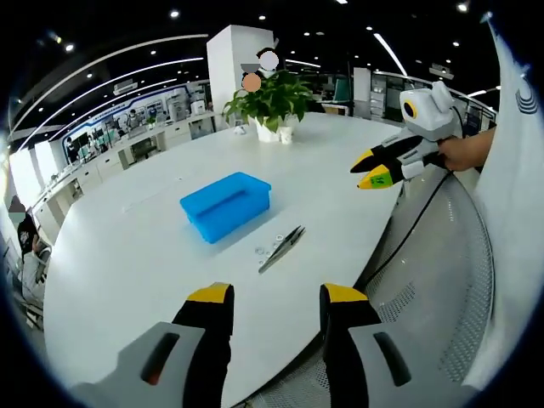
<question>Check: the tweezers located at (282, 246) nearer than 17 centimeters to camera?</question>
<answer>No.</answer>
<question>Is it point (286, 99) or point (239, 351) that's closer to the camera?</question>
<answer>point (239, 351)</answer>
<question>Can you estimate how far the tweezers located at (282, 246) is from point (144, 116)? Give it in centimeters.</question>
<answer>594.6</answer>
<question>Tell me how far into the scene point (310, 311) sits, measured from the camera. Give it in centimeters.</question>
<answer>19.9</answer>
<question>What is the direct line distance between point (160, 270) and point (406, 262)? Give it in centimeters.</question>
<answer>41.0</answer>
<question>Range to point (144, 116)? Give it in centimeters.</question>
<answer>384.4</answer>
